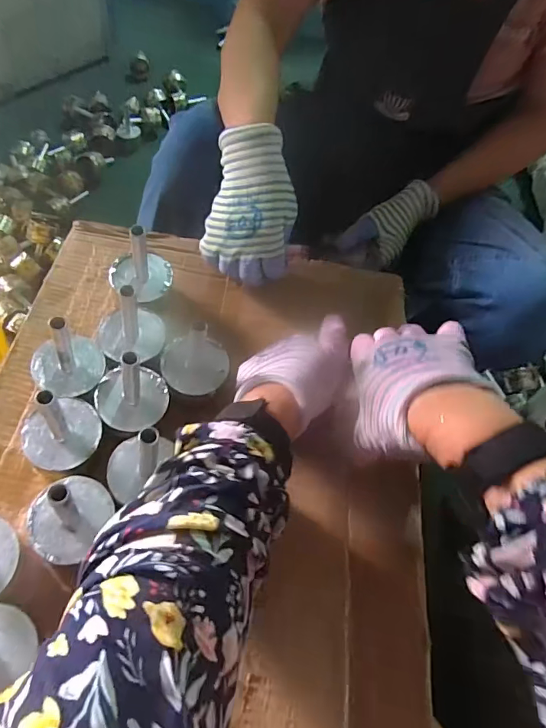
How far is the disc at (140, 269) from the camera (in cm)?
42.5
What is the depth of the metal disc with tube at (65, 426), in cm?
33.8
